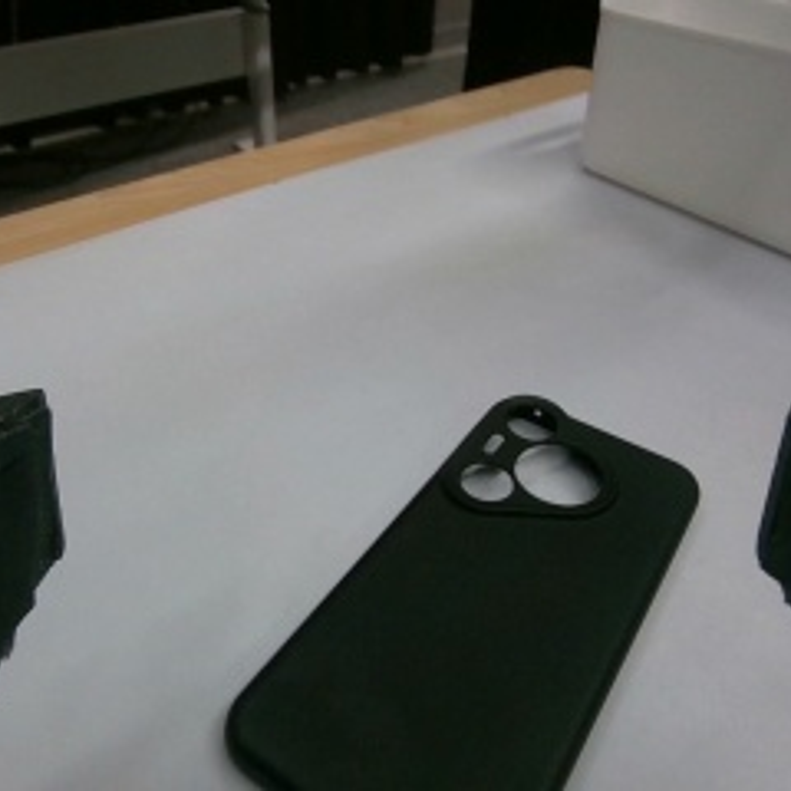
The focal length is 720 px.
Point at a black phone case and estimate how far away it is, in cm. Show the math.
Position in the image: (479, 621)
Opposite edges: (377, 542), (588, 726)
Apparent size = √((588 - 377)² + (726 - 542)²) = 280 px
Real size ≈ 7.5 cm
Distance = focal length × real size / apparent size = 720 × 7.5 / 280 = 19.3 cm
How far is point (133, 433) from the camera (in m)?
0.272
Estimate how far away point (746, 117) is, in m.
0.355
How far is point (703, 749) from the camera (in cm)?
18.3
